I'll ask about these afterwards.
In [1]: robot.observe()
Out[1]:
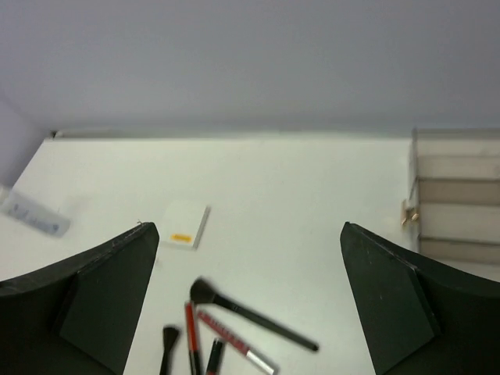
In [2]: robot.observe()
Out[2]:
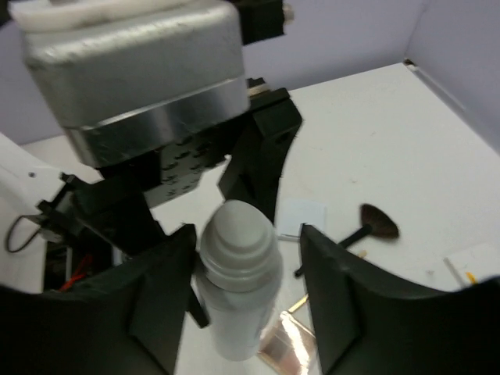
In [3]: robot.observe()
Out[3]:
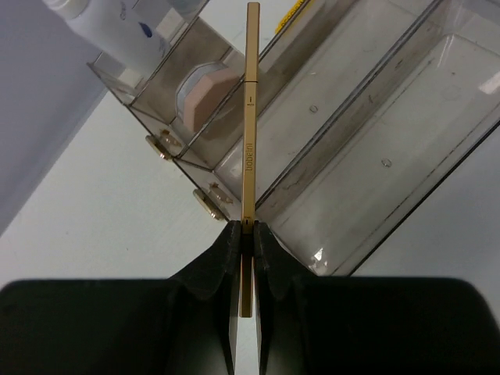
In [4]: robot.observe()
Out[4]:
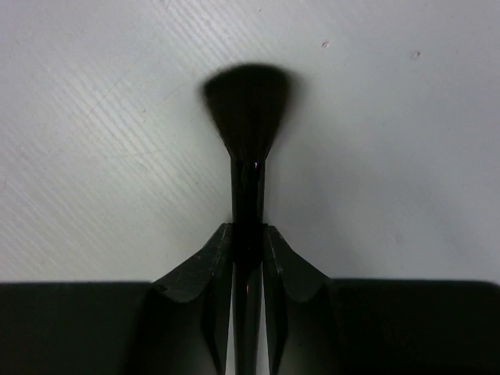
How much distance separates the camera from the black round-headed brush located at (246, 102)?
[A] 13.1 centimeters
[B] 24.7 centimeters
[A]
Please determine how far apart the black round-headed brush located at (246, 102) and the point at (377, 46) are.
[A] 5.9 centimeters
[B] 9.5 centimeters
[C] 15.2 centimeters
[A]
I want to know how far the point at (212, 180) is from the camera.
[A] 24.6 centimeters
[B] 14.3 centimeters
[B]
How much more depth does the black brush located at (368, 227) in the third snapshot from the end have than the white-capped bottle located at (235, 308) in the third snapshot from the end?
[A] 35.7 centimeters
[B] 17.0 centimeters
[A]
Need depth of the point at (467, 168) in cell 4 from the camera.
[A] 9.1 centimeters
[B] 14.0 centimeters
[B]
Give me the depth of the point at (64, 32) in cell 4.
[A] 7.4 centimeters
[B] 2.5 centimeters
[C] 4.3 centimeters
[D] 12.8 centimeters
[D]
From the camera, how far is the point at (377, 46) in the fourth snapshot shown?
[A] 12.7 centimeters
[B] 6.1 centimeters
[A]
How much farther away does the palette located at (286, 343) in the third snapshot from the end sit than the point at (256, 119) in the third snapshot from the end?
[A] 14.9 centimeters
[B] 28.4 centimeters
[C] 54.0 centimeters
[B]
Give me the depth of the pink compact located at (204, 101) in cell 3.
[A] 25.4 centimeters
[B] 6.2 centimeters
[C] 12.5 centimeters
[A]
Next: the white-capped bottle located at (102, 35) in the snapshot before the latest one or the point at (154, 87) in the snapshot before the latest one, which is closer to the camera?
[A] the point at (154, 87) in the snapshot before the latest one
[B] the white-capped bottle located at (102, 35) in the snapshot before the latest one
[B]
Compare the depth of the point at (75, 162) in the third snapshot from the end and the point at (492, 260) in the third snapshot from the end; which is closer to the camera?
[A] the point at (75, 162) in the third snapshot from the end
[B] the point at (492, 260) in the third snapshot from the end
[B]
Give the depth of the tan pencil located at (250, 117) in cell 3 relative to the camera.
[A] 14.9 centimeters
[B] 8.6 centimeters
[A]
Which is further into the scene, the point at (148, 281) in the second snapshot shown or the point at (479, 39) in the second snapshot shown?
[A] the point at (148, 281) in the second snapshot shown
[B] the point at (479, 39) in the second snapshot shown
[B]
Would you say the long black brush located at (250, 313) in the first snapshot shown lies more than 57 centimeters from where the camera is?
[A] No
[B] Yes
[A]
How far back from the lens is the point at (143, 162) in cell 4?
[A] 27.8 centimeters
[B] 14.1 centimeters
[B]
